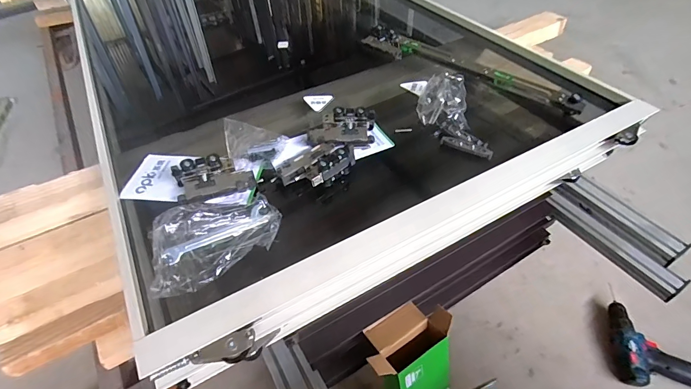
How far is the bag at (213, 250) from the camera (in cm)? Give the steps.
Edge pixels: (149, 238), (281, 220)
Actual size ≈ 13.7 cm
Apparent size = sqrt((281 - 149)^2 + (238 - 220)^2) = 133 px
Focal length ≈ 370 px
Distance from the camera = focal length * actual size / apparent size = 370 * 13.7 / 133 = 38.1 cm
